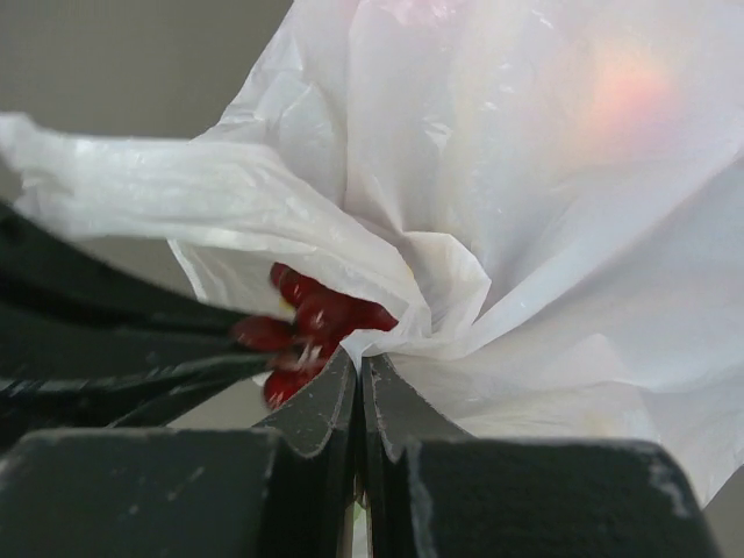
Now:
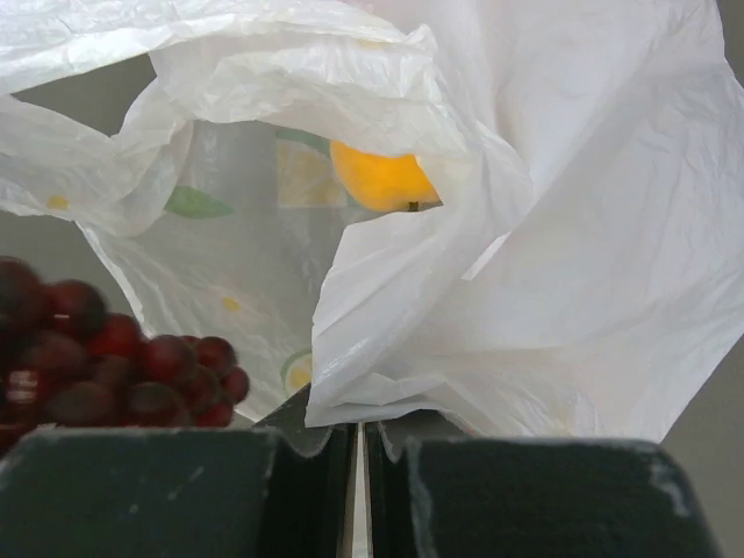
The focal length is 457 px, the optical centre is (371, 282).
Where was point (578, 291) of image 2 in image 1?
[639, 341]
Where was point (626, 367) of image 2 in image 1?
[680, 423]
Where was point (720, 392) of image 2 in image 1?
out of view
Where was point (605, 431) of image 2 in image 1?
hidden
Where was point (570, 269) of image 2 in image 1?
[633, 317]
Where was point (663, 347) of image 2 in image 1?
[723, 407]
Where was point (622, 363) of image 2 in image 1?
[677, 418]
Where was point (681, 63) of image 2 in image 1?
out of view
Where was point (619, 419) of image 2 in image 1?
hidden
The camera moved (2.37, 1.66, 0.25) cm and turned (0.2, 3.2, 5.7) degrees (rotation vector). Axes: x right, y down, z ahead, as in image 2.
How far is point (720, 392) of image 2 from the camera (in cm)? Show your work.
Match in image 1: out of view, so can't triangulate
Depth ≈ 29.7 cm
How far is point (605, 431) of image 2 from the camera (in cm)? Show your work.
Match in image 1: hidden, so can't triangulate
Depth ≈ 29.9 cm
